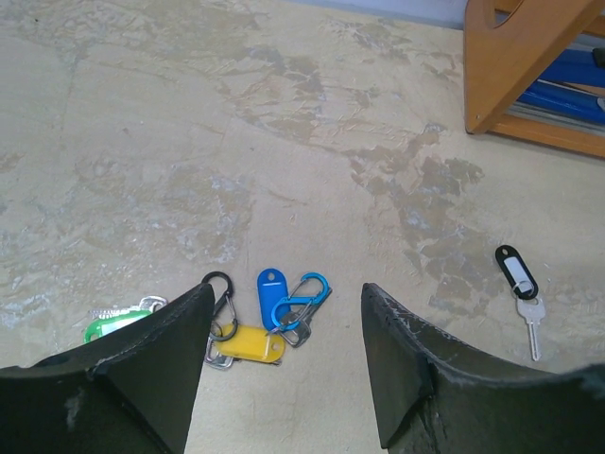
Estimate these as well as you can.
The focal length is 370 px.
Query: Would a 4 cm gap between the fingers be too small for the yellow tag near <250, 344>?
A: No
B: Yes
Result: A: No
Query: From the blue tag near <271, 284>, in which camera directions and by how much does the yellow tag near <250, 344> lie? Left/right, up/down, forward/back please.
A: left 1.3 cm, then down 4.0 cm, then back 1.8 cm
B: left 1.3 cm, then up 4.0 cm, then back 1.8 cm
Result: A: left 1.3 cm, then down 4.0 cm, then back 1.8 cm
